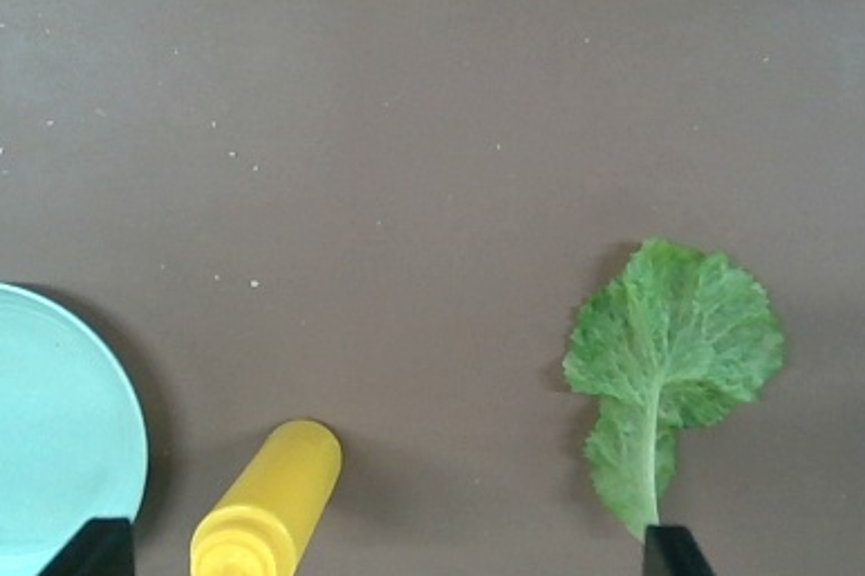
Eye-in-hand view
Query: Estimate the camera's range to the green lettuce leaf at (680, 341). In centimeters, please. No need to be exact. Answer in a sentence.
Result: The camera is separated from the green lettuce leaf at (680, 341) by 49 cm.
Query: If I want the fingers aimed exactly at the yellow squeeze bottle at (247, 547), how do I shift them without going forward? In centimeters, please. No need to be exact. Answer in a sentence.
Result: The in-plane displacement between the gripper axis and the yellow squeeze bottle at (247, 547) amounts to 8 cm to the left and 10 cm down.
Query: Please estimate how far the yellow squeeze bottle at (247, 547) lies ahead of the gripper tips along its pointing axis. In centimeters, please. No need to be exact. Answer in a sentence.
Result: Moving straight along its axis, the tool tip reaches the level of the yellow squeeze bottle at (247, 547) after 20 cm.
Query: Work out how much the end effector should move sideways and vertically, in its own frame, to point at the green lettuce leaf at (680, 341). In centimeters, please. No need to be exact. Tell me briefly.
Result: Shift 14 cm to the right and 4 cm down.
